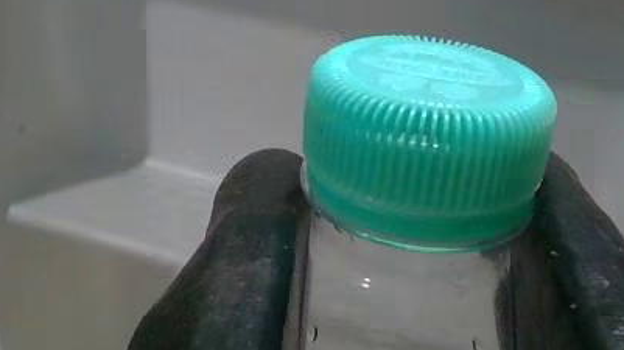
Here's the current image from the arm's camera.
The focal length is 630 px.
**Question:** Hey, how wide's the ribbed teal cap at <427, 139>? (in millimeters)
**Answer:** 30 mm

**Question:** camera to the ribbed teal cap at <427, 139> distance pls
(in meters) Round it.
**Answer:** 0.07 m

